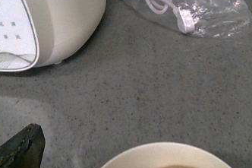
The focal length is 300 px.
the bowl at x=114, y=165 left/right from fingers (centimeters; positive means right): -2.5
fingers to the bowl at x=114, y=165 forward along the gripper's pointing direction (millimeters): 82
